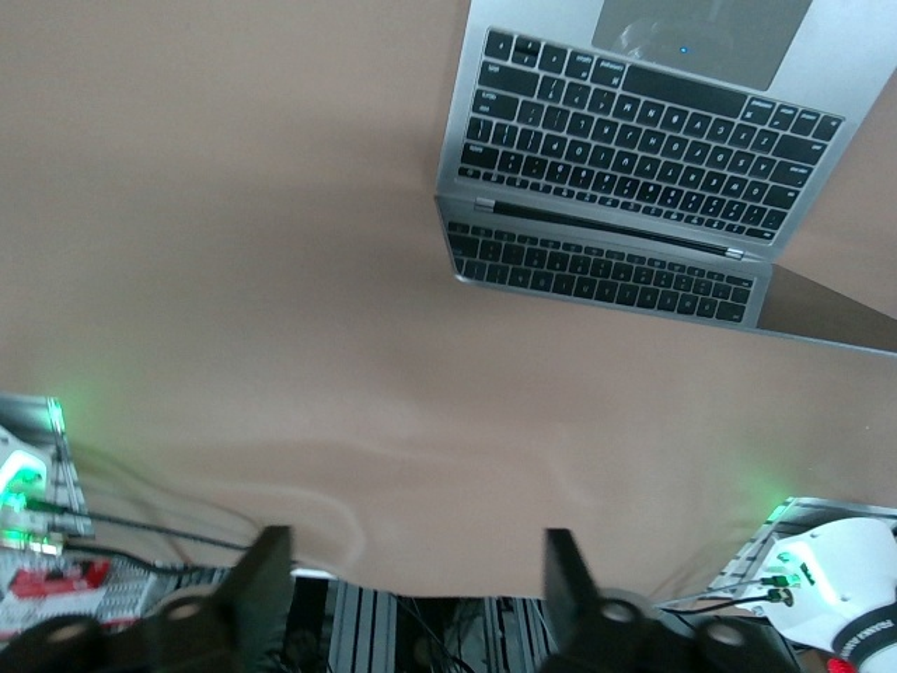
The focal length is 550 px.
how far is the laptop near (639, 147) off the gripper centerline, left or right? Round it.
About 15 centimeters right.
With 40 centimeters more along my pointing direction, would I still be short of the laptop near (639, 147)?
No.
